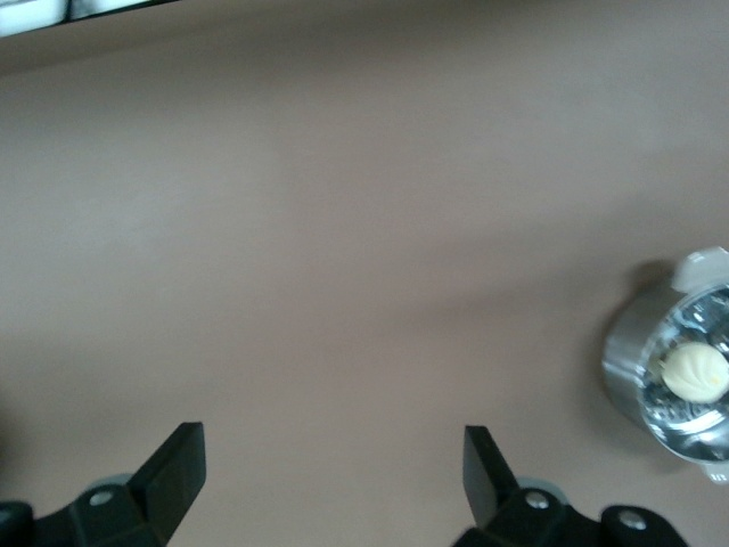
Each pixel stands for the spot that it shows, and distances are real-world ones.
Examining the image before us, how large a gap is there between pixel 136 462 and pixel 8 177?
395 millimetres

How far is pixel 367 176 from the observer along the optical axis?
21.78 inches

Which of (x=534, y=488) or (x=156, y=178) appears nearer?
(x=534, y=488)

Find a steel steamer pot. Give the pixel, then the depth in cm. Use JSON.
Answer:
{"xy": [631, 356], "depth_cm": 54.5}

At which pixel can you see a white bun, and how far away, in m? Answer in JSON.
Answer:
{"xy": [693, 369], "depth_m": 0.575}

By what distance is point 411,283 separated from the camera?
57.7 centimetres

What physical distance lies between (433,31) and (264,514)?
2.217 feet

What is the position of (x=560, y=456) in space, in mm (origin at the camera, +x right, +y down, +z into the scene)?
(278, 260, 628)

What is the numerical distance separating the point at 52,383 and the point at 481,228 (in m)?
0.592

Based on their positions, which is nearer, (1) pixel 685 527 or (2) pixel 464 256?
(2) pixel 464 256

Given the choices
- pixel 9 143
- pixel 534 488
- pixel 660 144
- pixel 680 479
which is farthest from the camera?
pixel 680 479

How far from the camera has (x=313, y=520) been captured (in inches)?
24.38

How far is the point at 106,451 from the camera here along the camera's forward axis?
0.586 metres

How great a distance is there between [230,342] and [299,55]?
1.208ft

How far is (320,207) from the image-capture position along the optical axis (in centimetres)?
55.6

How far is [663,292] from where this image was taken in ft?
1.829

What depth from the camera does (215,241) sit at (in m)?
0.554

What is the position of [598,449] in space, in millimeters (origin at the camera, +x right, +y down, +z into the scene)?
(333, 251, 630)

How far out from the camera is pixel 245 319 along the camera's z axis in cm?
57.1
